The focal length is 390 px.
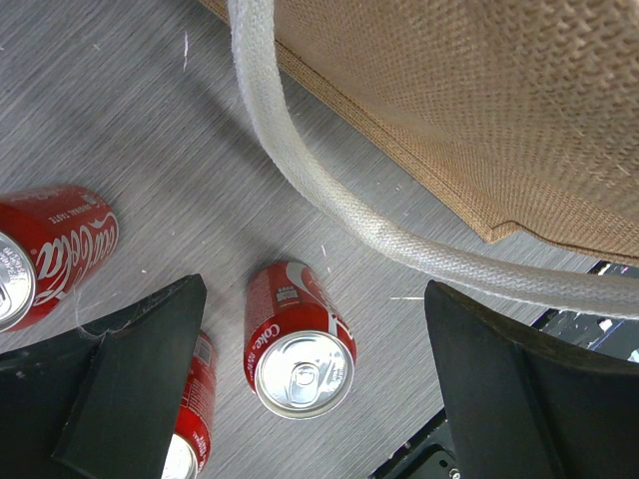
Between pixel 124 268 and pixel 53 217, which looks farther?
pixel 124 268

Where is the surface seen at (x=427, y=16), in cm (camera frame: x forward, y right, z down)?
(9.2, 2.6, -5.4)

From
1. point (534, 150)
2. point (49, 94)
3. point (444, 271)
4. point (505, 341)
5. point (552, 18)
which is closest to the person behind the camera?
point (552, 18)

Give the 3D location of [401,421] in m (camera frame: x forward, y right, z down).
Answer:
(0.368, 0.078, 0.171)

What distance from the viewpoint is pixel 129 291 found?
0.960ft

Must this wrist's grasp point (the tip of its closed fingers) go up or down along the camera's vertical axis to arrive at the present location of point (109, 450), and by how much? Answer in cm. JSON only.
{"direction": "down", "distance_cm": 2.8}

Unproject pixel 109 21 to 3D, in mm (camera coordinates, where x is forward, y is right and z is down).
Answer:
(251, -137, -143)

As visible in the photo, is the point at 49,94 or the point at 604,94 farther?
the point at 49,94

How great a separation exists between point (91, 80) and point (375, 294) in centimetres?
26.2

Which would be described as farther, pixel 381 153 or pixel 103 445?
pixel 381 153

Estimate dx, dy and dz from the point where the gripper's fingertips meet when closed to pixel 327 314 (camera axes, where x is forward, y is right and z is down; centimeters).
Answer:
(6.8, 0.7, 2.4)

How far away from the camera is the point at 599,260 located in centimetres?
37.2

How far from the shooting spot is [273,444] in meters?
0.346

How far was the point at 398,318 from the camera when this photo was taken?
13.47 inches

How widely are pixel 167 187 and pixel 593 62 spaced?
0.876ft

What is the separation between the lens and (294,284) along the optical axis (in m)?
0.251

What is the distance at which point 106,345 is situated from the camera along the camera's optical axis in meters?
0.081

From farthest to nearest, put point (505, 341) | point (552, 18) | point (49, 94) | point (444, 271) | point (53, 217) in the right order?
point (49, 94), point (53, 217), point (444, 271), point (505, 341), point (552, 18)

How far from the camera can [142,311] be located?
0.104 m

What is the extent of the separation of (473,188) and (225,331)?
0.226 m

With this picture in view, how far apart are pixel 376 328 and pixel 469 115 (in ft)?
0.820

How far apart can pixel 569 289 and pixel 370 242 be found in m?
0.076

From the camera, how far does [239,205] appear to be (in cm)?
29.4

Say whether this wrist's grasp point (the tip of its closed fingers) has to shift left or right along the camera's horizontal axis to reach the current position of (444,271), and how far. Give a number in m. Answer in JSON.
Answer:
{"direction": "right", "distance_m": 0.054}

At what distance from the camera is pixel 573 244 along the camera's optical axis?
24.9 cm

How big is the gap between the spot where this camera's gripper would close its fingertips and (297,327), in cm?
6.2

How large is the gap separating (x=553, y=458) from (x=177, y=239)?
268 mm
